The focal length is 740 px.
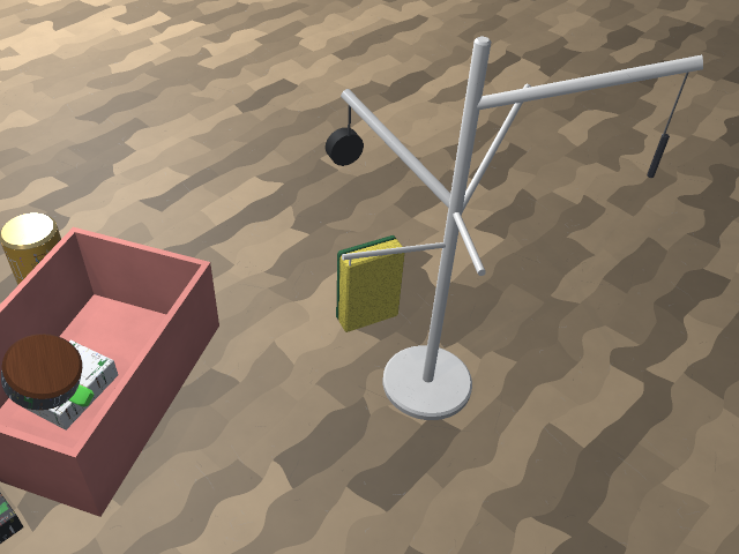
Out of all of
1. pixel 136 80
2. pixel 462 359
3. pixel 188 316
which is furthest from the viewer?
pixel 136 80

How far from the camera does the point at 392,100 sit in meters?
1.45

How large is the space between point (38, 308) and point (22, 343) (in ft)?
0.33

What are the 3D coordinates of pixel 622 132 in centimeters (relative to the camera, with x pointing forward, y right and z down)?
(140.2, 47.6, -27.2)

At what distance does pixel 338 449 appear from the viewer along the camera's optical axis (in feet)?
2.87

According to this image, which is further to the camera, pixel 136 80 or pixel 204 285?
pixel 136 80

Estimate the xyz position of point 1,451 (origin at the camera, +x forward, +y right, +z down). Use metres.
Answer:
(0.763, -0.388, 0.184)

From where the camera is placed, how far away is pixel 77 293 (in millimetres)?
994

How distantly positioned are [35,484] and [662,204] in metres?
1.03

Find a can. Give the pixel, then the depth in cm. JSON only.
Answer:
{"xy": [40, 372], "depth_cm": 81.2}

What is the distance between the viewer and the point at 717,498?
856mm

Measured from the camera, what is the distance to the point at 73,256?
3.157 ft

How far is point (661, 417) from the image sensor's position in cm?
93.3

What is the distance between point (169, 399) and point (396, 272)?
13.46 inches

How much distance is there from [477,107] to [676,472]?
20.09 inches

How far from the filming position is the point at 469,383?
0.94 metres

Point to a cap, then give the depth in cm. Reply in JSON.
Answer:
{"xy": [344, 147], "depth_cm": 83.3}

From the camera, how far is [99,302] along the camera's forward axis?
1.02m

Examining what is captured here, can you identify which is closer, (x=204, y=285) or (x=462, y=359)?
(x=204, y=285)
